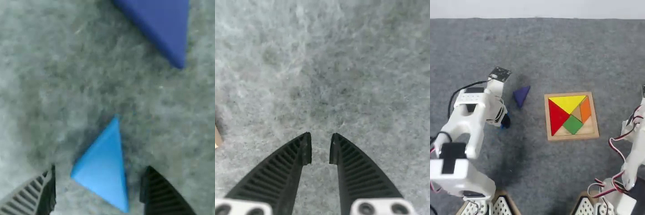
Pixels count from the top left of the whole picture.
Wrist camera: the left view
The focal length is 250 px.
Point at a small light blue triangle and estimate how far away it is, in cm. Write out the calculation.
Pixel: (102, 169)
Endpoints: (71, 171), (123, 164)
Apparent size = sqrt((123 - 71)^2 + (171 - 164)^2) = 52 px
True size: about 2.5 cm
Depth = focal length * true size / apparent size = 250 * 2.5 / 52 = 12.0 cm
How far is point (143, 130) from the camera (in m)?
0.118
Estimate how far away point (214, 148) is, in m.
0.119
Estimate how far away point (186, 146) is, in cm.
11.9
